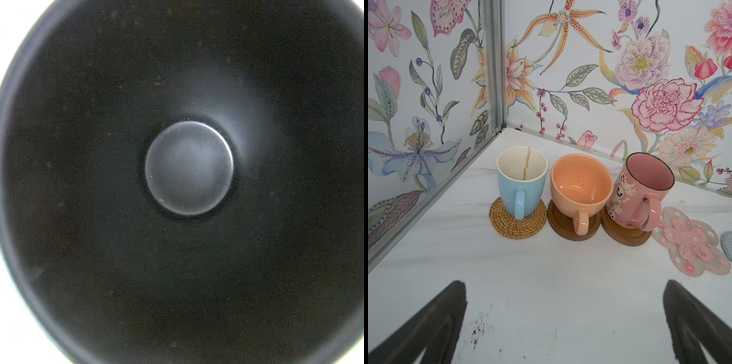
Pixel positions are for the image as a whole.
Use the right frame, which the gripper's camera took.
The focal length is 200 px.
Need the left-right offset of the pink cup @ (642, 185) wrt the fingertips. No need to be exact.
13 cm to the right, approximately.
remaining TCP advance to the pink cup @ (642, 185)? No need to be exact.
Looks like 22 cm.
